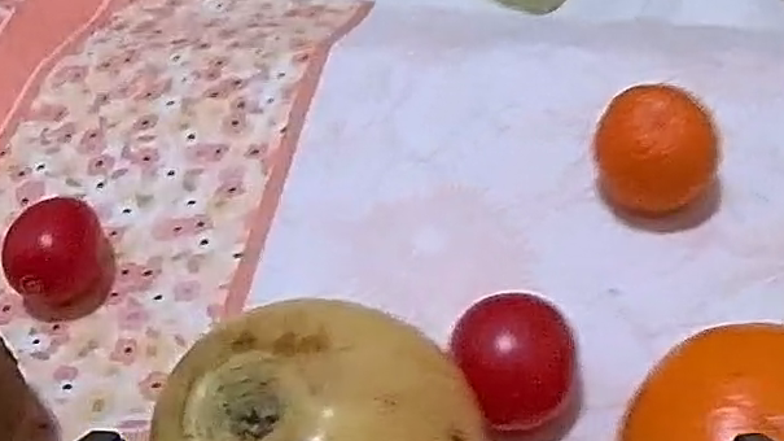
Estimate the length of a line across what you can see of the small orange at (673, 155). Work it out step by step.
Actual span ≈ 3.6 cm
Edge pixels: (592, 155), (721, 155)
Apparent span = 721 − 592 = 129 px
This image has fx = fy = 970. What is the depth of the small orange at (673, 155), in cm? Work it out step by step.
Distance = focal length × actual span / apparent span = 970 × 3.6 / 129 = 27.1 cm
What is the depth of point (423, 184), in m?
0.292
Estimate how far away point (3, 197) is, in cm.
30.6
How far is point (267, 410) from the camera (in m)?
0.174
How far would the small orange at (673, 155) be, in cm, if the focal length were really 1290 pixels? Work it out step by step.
Distance = focal length × actual span / apparent span = 1290 × 3.6 / 129 = 36.0 cm
